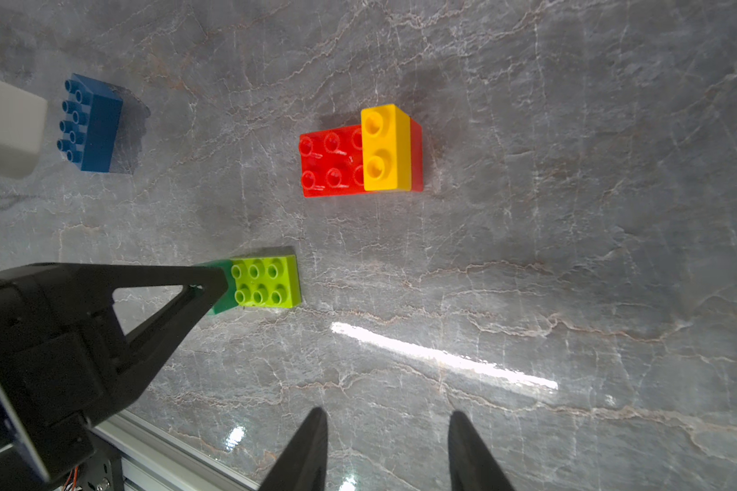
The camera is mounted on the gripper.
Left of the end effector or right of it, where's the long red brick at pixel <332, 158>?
Left.
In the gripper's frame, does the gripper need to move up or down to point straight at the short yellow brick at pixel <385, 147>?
Up.
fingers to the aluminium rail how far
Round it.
33 centimeters.
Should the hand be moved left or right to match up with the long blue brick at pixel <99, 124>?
Left.
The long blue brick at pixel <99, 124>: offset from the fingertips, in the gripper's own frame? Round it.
24 centimeters left, then 7 centimeters up, then 20 centimeters forward.
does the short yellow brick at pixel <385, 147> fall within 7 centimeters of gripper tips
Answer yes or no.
No.
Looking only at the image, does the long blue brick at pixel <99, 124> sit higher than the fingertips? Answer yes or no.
Yes.
